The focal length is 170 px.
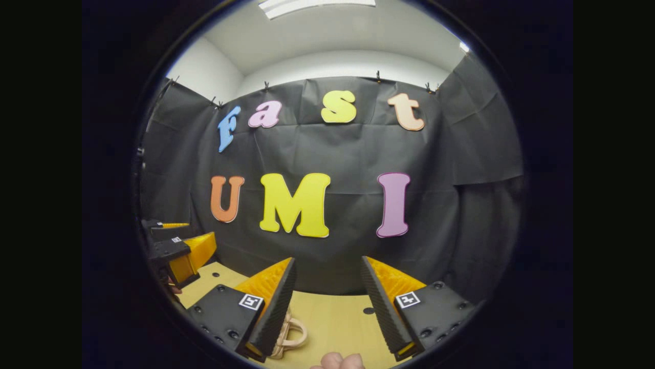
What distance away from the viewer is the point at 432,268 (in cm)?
68.0

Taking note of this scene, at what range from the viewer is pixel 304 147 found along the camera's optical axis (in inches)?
30.35

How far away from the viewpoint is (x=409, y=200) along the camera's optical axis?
2.318ft

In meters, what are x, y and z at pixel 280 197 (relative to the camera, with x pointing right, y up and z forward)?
(-0.217, 0.018, 0.780)

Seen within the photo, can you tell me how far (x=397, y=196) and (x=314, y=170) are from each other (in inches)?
15.60

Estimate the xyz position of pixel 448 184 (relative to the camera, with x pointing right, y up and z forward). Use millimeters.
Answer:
(624, 90, 697)

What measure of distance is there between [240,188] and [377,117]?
85.7 centimetres

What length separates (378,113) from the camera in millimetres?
737

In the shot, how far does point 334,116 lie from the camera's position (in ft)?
2.507

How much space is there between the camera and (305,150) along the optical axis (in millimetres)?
769

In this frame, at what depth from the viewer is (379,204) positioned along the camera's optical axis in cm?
71.4

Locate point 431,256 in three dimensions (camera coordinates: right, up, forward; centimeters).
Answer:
(52.7, -31.9, 67.7)

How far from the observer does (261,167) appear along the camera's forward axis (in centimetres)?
81.7

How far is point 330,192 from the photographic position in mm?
748

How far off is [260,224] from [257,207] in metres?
0.105

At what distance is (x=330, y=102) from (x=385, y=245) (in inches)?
34.44

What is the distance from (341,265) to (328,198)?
14.57 inches

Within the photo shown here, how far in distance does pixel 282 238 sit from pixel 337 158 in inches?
19.87
